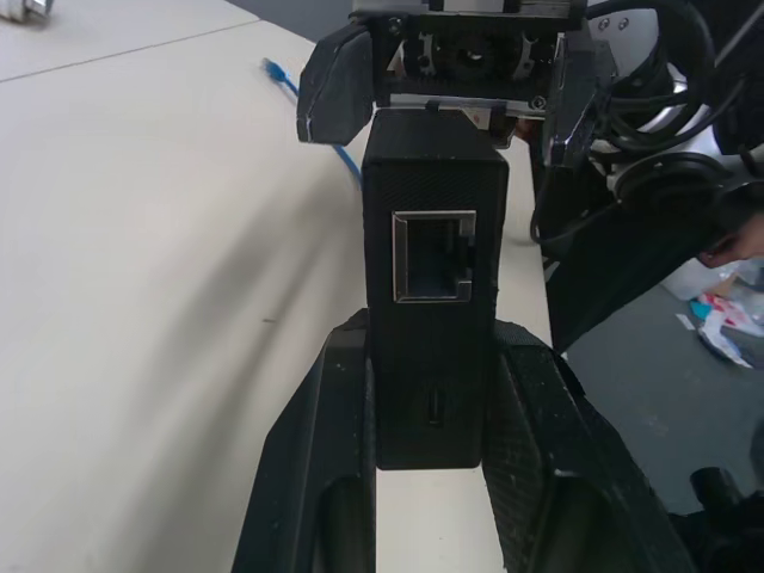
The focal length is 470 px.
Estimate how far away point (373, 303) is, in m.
0.078
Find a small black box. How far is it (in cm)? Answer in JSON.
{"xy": [436, 176], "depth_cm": 7.3}
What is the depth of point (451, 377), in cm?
8.0
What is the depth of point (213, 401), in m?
0.182
